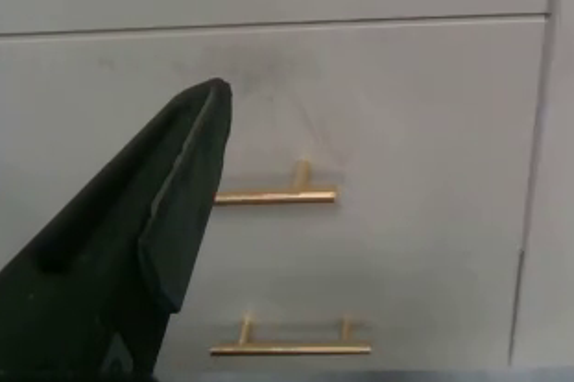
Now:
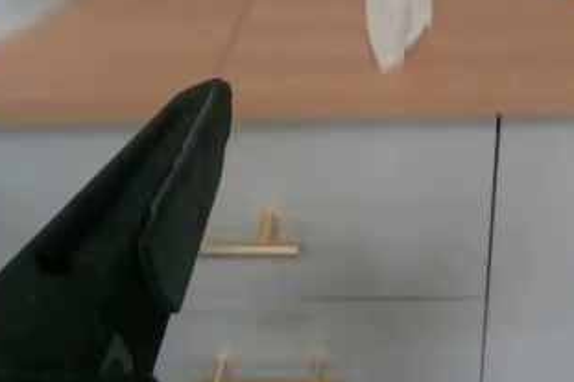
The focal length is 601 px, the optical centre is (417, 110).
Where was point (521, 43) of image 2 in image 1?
out of view
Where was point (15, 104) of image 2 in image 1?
out of view
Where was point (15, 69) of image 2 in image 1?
out of view
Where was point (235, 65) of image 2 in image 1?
out of view
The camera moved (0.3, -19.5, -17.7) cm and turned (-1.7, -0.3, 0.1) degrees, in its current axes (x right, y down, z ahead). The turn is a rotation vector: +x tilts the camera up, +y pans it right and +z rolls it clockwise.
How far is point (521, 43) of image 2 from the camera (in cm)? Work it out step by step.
Match in image 1: out of view, so can't triangulate
Estimated depth ≈ 33.3 cm
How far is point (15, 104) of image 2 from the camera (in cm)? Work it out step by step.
Match in image 1: out of view, so can't triangulate
Estimated depth ≈ 31.5 cm
